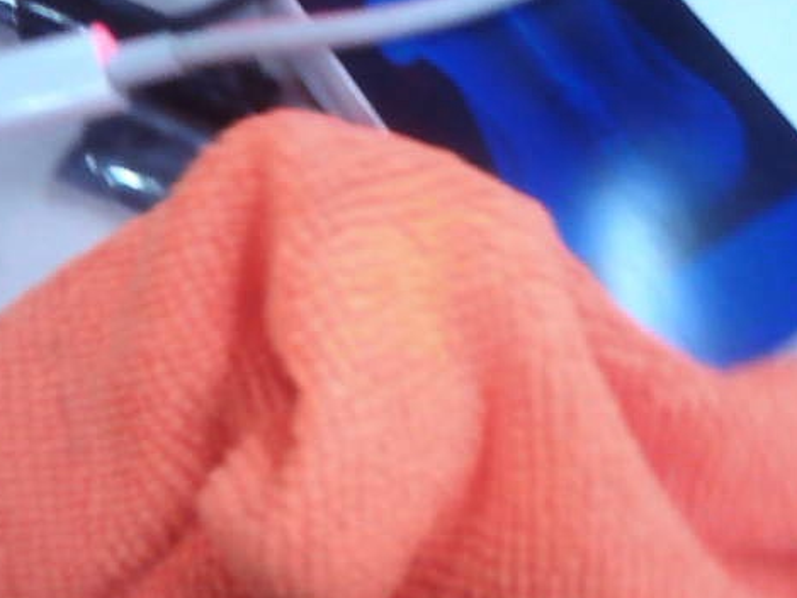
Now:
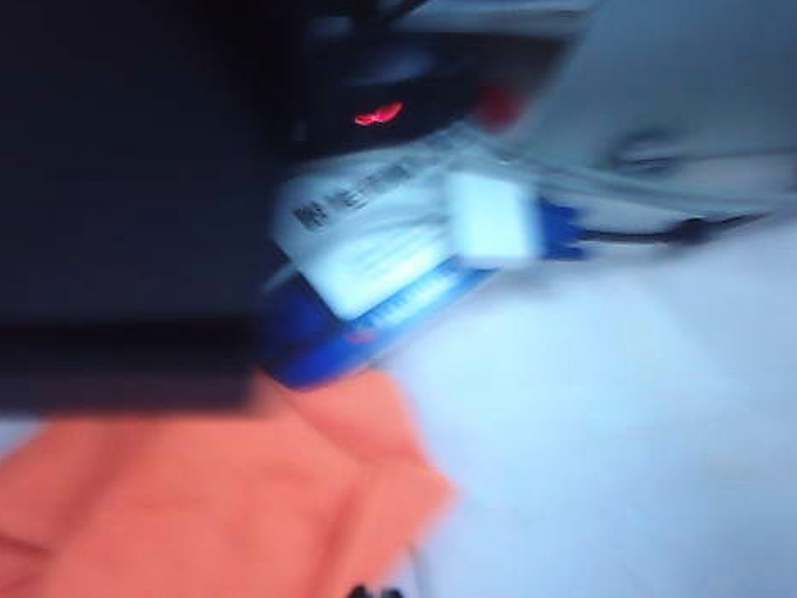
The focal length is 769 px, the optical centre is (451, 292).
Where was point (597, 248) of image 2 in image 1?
out of view
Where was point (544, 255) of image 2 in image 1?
out of view
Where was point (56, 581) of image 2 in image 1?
out of view
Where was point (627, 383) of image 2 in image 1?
out of view
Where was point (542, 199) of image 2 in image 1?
out of view
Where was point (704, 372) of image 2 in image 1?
out of view
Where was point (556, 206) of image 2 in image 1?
out of view
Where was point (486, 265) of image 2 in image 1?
out of view
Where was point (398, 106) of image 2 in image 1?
out of view
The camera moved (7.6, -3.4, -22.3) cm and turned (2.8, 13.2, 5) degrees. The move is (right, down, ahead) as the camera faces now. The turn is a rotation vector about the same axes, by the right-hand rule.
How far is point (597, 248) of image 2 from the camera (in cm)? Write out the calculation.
Same point in image 1: out of view, so can't triangulate
Depth ~ 42.5 cm
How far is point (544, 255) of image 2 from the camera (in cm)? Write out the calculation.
Same point in image 1: out of view, so can't triangulate
Depth ~ 37.8 cm
